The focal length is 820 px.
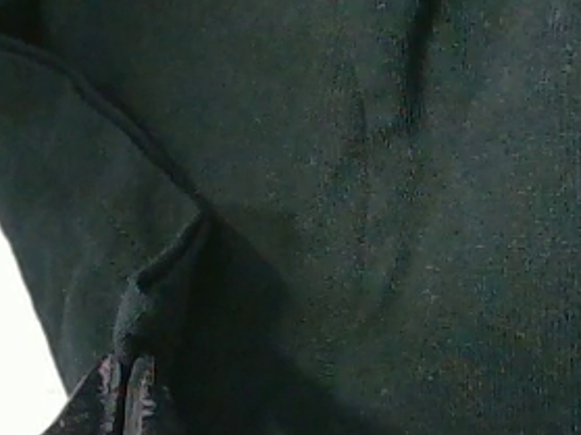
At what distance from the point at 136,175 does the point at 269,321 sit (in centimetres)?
4.5

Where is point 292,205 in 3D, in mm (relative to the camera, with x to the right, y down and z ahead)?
(0, -2, 146)

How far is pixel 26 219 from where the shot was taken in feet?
0.66

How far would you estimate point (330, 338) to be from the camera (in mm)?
136

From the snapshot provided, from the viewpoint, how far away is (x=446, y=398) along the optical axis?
0.387ft

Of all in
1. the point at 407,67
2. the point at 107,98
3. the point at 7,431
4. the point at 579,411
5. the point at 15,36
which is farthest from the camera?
the point at 7,431

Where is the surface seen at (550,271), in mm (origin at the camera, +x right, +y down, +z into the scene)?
(31, 7, 104)

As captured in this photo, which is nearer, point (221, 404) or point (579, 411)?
point (579, 411)

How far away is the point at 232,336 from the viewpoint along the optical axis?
0.15m

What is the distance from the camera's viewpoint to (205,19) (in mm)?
163

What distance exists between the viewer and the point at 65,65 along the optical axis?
18.9cm

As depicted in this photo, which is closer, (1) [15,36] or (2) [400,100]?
(2) [400,100]

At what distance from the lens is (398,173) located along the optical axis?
0.425 ft

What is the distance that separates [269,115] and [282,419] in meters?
0.05

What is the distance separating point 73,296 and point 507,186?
105 mm

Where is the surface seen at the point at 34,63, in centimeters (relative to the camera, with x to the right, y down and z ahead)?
(-6.1, -3.7, 19.0)

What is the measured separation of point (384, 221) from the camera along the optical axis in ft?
0.43

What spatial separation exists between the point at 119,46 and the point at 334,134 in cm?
6.8

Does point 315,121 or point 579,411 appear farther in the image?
point 315,121

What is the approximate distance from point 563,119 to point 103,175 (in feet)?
0.34

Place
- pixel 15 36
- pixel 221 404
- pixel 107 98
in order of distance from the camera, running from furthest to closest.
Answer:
pixel 15 36 → pixel 107 98 → pixel 221 404

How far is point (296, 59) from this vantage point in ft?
0.47

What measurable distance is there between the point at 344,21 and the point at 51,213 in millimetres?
93
